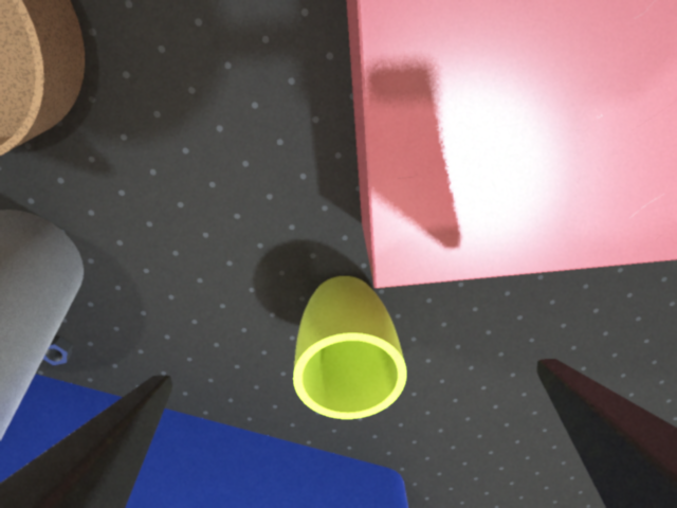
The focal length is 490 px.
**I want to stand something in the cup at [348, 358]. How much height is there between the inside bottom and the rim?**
5.1 cm

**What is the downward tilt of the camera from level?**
61°

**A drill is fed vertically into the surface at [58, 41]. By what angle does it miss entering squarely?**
90°

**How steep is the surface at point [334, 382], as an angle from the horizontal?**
87°

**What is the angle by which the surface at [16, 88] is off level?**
0°

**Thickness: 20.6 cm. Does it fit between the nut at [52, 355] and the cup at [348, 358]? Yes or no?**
No

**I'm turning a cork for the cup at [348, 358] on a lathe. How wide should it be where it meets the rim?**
4.1 cm

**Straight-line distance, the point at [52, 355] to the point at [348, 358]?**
16.0 cm

